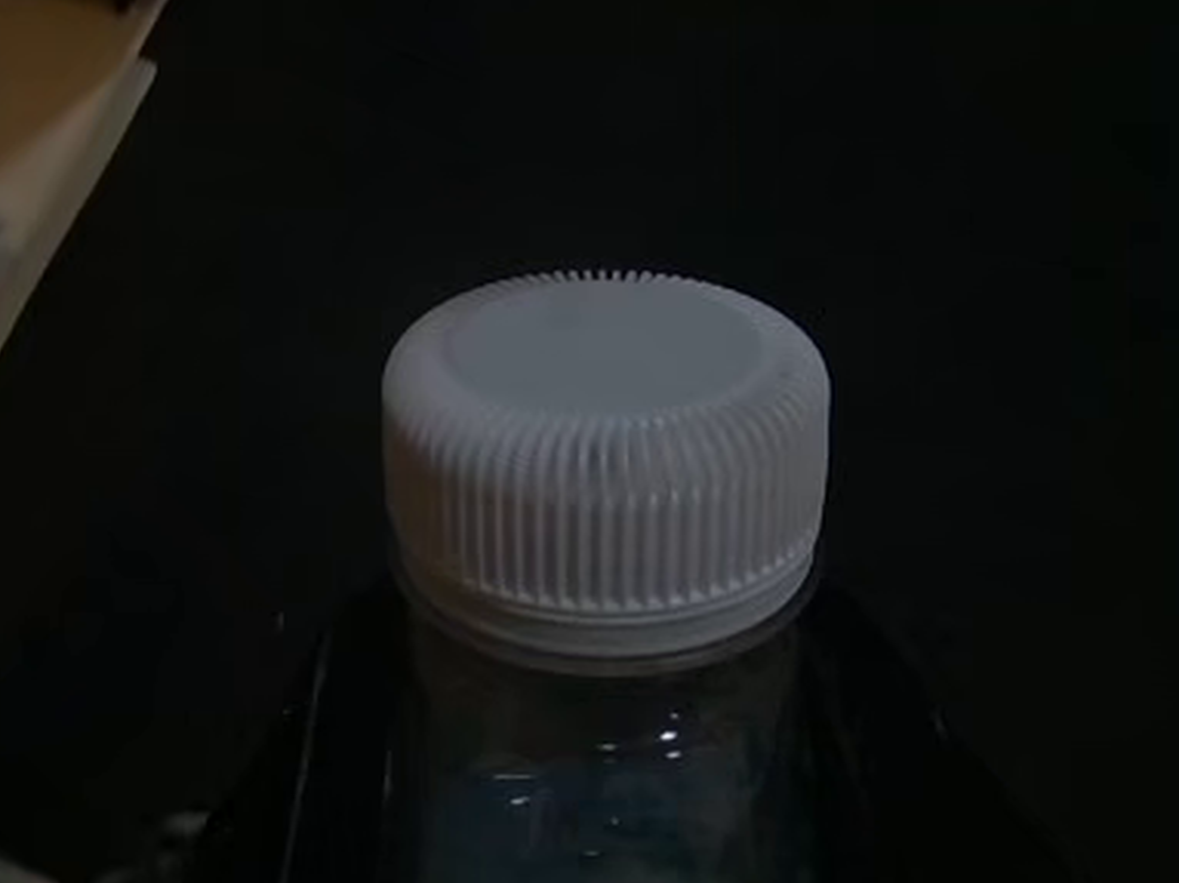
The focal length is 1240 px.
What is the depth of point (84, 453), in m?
0.55
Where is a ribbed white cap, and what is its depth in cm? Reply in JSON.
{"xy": [604, 456], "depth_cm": 6.7}
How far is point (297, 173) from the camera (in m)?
0.57
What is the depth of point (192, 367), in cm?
55.8
